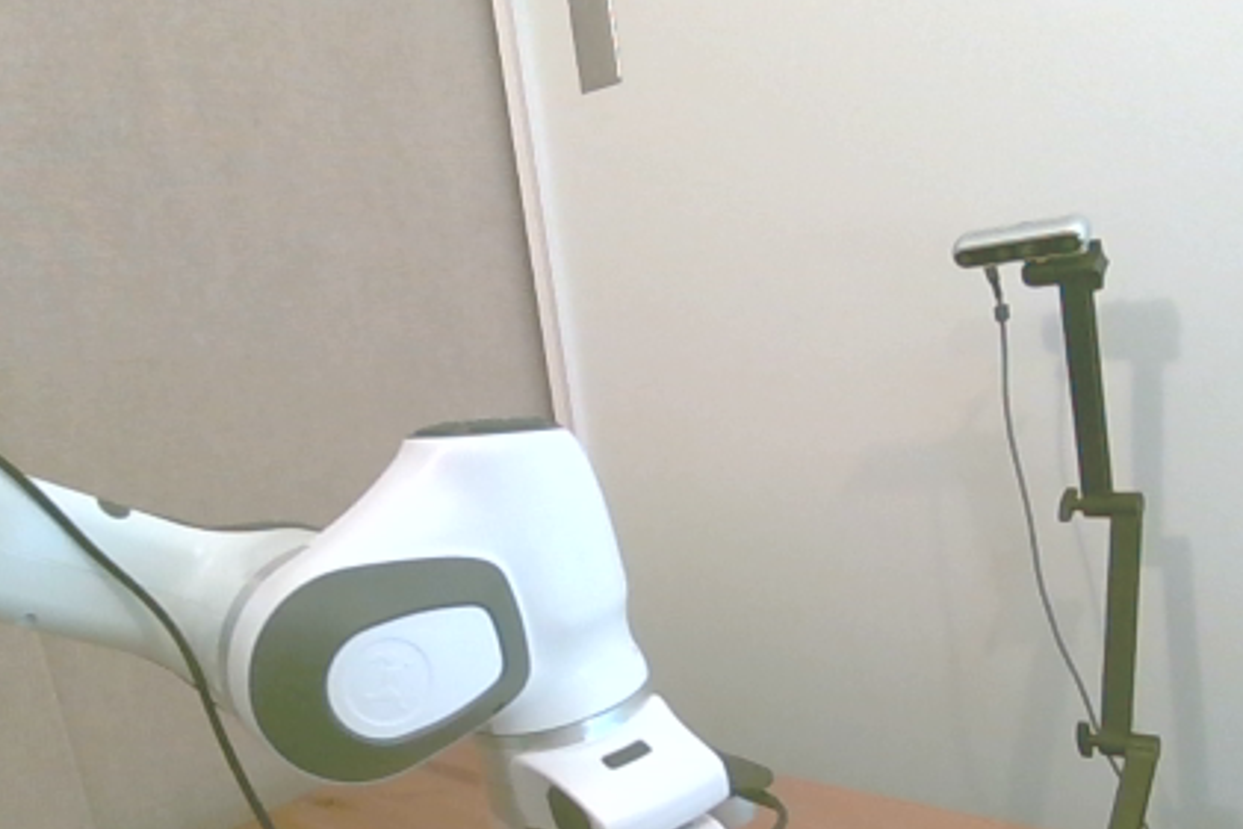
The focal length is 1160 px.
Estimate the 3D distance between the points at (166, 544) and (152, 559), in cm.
0.9
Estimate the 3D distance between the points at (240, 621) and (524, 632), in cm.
11.1
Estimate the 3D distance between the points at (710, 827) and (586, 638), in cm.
9.5
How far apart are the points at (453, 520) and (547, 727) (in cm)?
10.0
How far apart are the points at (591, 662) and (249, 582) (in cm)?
14.6
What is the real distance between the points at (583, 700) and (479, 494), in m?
0.100
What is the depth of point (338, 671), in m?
0.428
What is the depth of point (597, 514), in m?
0.498
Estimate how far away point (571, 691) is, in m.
0.497
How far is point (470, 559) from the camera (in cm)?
46.1
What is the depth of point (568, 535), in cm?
48.4
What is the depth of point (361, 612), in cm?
43.0
